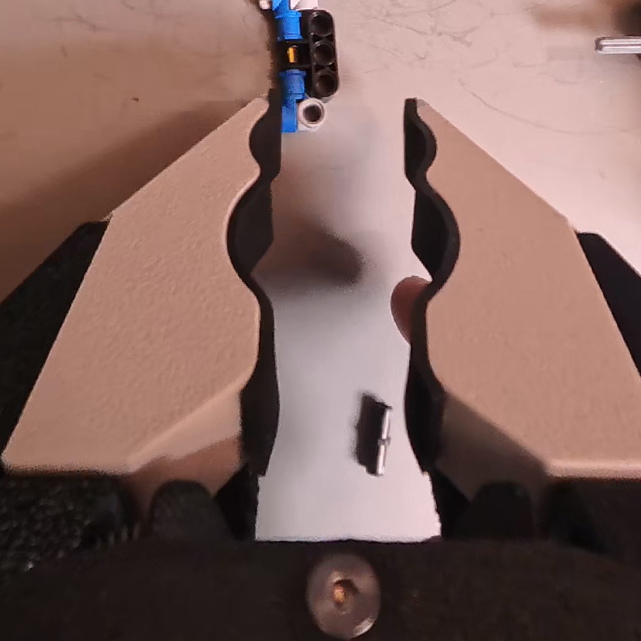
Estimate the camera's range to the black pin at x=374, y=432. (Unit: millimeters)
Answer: 170 mm
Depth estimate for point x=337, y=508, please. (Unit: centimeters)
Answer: 17.0 cm
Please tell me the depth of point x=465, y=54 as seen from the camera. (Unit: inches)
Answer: 6.3 in
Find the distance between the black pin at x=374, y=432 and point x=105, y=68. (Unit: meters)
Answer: 0.115 m
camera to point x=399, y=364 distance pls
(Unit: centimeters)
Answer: 16.9 cm
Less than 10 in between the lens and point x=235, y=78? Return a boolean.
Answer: True
